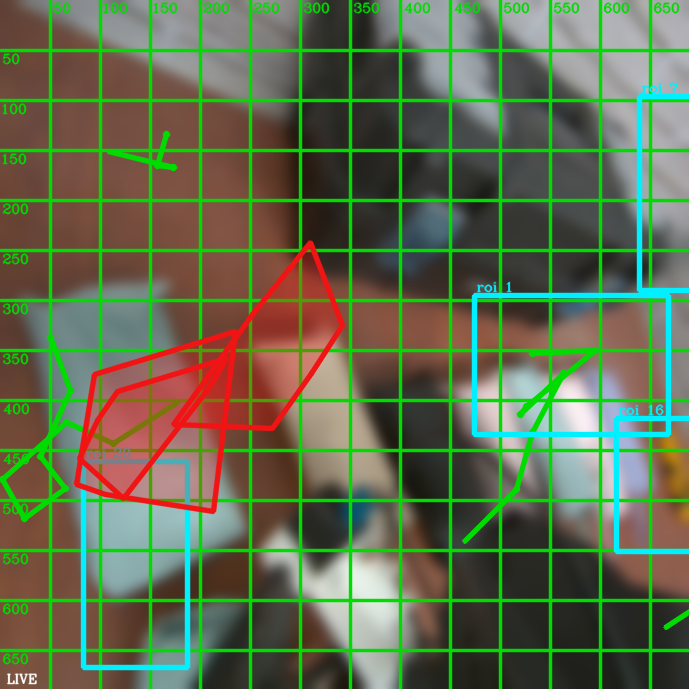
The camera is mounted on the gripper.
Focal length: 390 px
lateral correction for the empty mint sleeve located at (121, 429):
left
